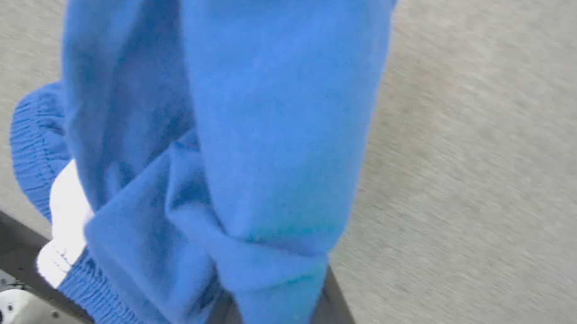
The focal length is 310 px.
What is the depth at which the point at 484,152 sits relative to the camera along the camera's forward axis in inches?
6.03

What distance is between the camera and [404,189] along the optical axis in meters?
0.157

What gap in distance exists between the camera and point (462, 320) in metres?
0.154

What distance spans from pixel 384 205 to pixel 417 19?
3.61 inches

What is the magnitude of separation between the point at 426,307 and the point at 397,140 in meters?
0.090

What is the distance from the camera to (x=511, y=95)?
153 millimetres

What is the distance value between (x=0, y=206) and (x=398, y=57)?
0.841ft

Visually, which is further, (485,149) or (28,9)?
(28,9)

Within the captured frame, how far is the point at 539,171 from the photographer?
151mm

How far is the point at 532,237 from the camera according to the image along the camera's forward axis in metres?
0.151

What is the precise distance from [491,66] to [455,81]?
19 mm

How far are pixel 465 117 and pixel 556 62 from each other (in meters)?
0.051

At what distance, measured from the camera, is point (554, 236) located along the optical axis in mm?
150

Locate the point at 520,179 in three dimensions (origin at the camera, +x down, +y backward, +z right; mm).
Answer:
(9, -152, 114)

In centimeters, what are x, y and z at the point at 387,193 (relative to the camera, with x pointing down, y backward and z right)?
(1.6, -15.8, 5.1)

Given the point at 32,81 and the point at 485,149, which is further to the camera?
the point at 32,81

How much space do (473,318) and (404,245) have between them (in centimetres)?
5.4

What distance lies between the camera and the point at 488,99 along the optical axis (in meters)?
0.154

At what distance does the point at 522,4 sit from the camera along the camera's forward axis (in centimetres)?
15.7

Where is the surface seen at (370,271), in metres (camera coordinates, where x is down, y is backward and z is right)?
(0.058, -0.159, 0.044)

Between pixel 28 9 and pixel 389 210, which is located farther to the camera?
pixel 28 9
